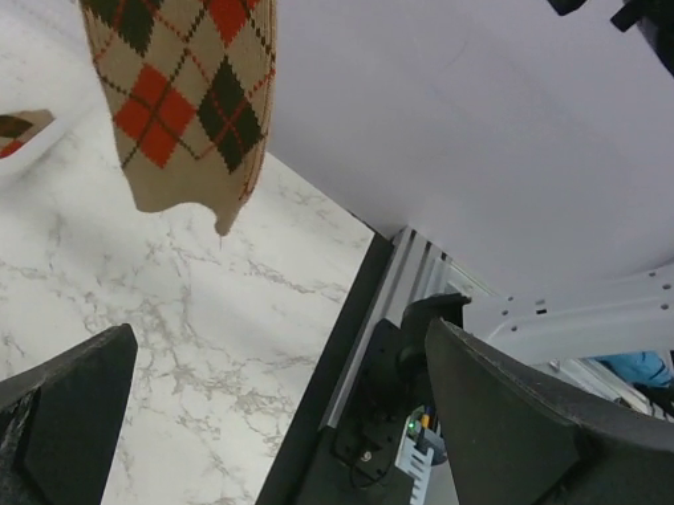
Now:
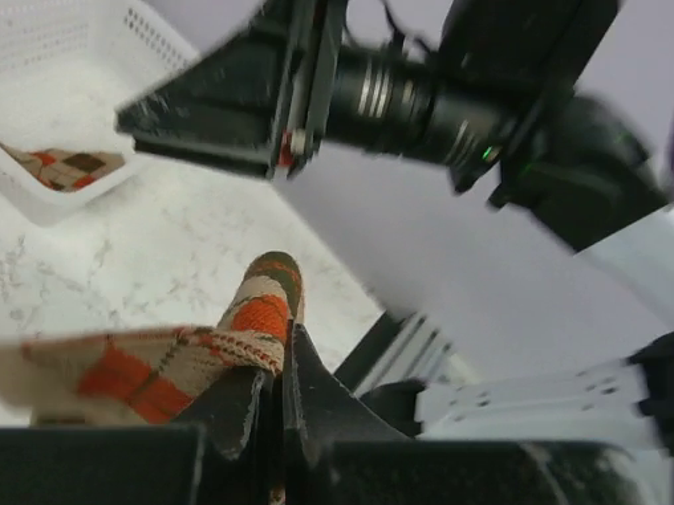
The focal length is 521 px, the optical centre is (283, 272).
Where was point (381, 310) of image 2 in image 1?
[372, 231]
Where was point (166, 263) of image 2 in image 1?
[133, 225]
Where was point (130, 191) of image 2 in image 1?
[70, 152]
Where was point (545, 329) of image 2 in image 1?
[546, 214]
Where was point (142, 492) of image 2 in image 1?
on the gripper
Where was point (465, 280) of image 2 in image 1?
[453, 181]
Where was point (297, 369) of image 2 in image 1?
on the gripper
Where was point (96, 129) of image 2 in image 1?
[9, 86]
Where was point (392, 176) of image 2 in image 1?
[357, 82]
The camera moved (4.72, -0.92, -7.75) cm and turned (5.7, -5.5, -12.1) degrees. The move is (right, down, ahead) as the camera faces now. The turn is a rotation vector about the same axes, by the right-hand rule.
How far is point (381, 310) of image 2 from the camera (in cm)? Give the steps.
Same point in image 1: (372, 231)
Lens distortion: small
Without the rotation = (372, 231) rotated by (-5.7, 5.5, 12.1) degrees = (425, 308)
Disparity in x = 425 - 381 = 44 px
Pixels from centre = 425 - 283 = 142 px
Depth = (focal length × move right - pixels from centre × move ahead) / disparity = (521 × 4.72 - 142 × (-7.75)) / 44 = (2459.12 - (-1100.5)) / 44 = 3559.62 / 44 = 80.9 cm
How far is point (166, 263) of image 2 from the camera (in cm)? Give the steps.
Same point in image 1: (133, 225)
Lens distortion: small
Without the rotation = (133, 225) rotated by (-5.7, 5.5, 12.1) degrees = (194, 253)
Disparity in x = 194 - 166 = 28 px
Pixels from centre = 194 - 283 = -89 px
Depth = (focal length × move right - pixels from centre × move ahead) / disparity = (521 × 4.72 - (-89) × (-7.75)) / 28 = (2459.12 - 689.75) / 28 = 1769.37 / 28 = 63.2 cm
